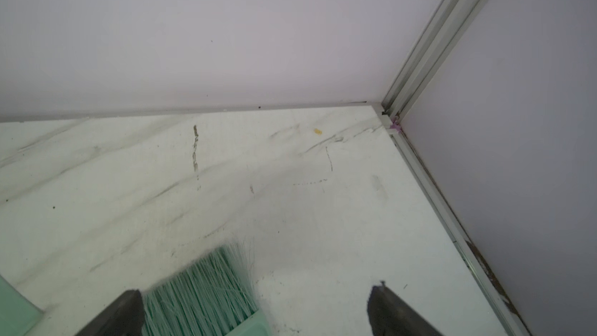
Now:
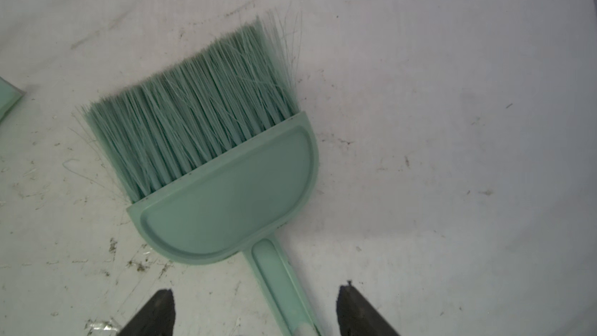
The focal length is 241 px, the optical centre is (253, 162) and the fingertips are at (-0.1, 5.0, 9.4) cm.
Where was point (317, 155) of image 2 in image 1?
out of view
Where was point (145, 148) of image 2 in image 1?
out of view
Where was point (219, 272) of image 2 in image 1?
out of view
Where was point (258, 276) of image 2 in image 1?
out of view
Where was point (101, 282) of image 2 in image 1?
out of view
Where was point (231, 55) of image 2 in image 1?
[207, 270]
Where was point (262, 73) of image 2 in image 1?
[230, 282]
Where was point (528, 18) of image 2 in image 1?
[399, 223]
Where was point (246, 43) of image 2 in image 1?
[217, 261]
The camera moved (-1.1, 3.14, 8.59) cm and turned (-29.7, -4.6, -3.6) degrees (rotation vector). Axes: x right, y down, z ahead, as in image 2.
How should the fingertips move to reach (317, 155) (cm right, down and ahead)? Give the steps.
Match in image 1: out of view, so can't triangulate
Depth by eye ≈ 14.9 cm
Right of the camera = (x − centre x) × depth ÷ focal length = (317 − 253) × 14.9 ÷ 241 = 4.0 cm
Down from the camera = (y − centre y) × depth ÷ focal length = (155 − 162) × 14.9 ÷ 241 = -0.4 cm
From the fingertips = (right, down, depth) − fingertips = (4.0, -0.4, 14.9) − (-0.1, 5.0, 9.4) = (4.1, -5.4, 5.5) cm
Between the fingers? no
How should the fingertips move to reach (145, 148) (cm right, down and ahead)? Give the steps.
Match in image 1: out of view, so can't triangulate
Depth by eye ≈ 14.8 cm
Right of the camera = (x − centre x) × depth ÷ focal length = (145 − 253) × 14.8 ÷ 241 = -6.6 cm
Down from the camera = (y − centre y) × depth ÷ focal length = (148 − 162) × 14.8 ÷ 241 = -0.9 cm
From the fingertips = (right, down, depth) − fingertips = (-6.6, -0.9, 14.8) − (-0.1, 5.0, 9.4) = (-6.5, -5.9, 5.4) cm
Between the fingers? no
